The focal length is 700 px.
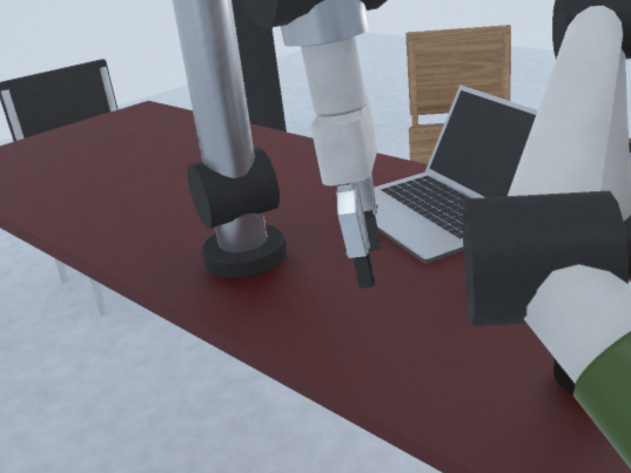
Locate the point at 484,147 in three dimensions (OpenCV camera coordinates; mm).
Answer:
(315, -167, 1287)

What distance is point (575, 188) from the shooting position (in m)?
0.404

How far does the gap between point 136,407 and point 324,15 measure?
1.872 m

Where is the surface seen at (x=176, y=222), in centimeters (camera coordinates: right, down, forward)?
(-26.2, -2.7, 136.4)

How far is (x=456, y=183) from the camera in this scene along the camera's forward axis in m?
1.335

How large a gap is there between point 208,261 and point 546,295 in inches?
33.31

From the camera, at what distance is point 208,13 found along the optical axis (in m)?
0.972

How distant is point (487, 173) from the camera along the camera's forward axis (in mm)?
1269

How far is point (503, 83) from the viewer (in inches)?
111.23

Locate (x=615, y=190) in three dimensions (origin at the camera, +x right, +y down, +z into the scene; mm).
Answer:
(313, -48, 710)

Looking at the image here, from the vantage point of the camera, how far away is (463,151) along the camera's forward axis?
133.4cm

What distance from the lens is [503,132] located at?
1253 millimetres

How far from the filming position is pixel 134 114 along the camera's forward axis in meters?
2.075

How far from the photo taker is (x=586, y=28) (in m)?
0.639
